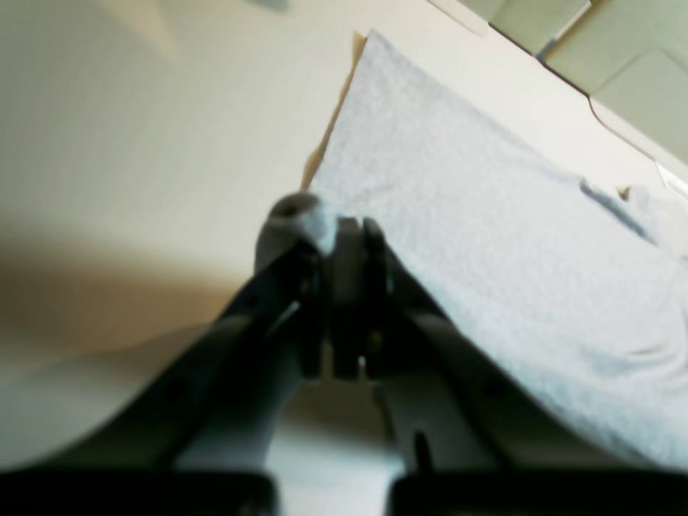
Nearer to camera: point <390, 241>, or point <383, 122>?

Point <390, 241>.

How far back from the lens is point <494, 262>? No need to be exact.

Around 14 inches.

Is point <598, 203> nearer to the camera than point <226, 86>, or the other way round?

Point <226, 86>.

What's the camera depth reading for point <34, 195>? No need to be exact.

Around 8 inches.

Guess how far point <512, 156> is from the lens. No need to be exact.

Around 18 inches.

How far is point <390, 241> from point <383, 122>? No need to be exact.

Around 5 inches.

